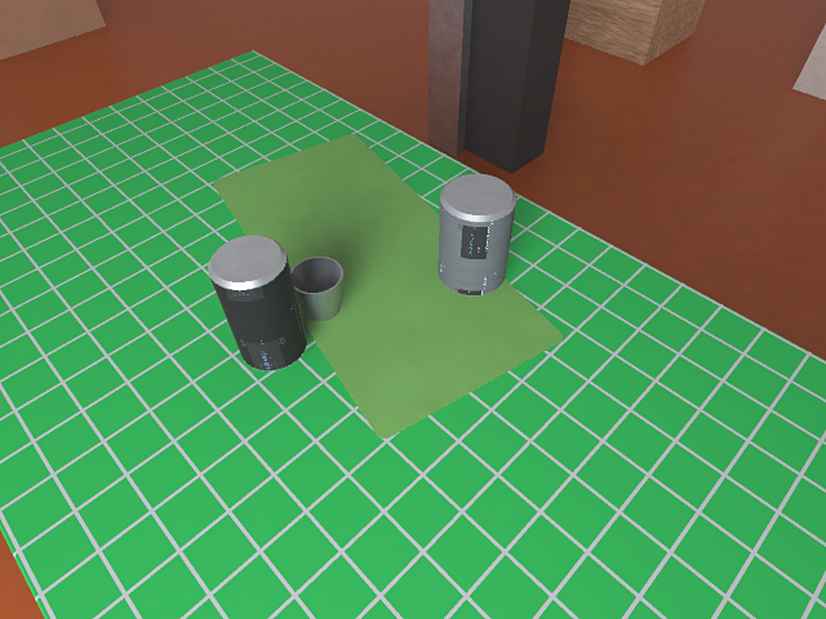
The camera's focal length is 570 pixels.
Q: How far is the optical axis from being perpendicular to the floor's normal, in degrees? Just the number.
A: 49
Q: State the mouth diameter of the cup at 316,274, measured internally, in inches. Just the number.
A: 2.0
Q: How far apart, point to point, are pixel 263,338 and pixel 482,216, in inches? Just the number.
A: 9.0
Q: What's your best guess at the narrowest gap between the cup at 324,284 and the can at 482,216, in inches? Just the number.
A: 4.1
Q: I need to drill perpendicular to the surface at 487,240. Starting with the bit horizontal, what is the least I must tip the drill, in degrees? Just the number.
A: 0
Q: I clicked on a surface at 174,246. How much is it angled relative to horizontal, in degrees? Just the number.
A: 0
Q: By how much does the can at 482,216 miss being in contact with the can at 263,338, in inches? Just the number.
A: 6.1
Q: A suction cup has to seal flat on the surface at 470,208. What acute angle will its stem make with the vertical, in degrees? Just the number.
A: 1
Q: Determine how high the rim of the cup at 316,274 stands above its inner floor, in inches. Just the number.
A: 1.8
